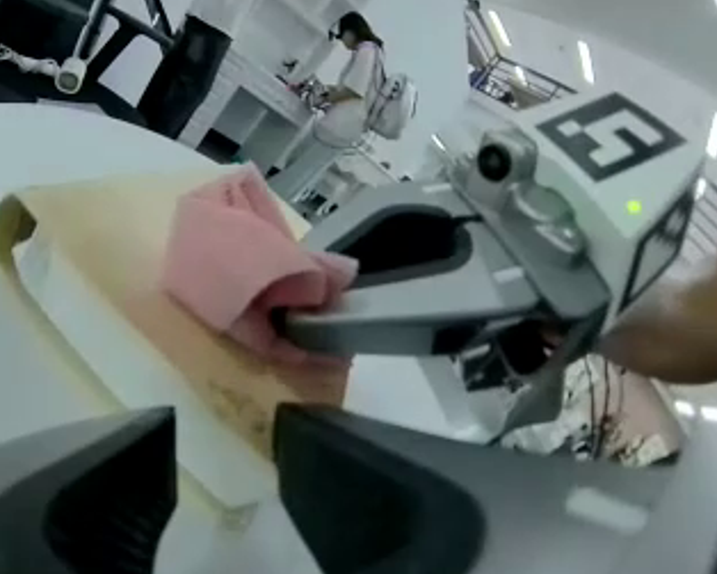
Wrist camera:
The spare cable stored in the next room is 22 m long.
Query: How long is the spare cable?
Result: The spare cable is 22 m long.
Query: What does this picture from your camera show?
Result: A gripper with a black-and-white marker on top holds a pink cloth against a tan and cream object on a white surface, while a person wearing a backpack stands at a counter in the background.
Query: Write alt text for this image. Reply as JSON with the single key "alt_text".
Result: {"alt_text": "A gripper pinching a pink cloth over a tan and cream object on a white table, with a person in the background"}
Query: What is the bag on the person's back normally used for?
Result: A backpack is normally used for carrying personal belongings.
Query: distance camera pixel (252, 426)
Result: 116 mm
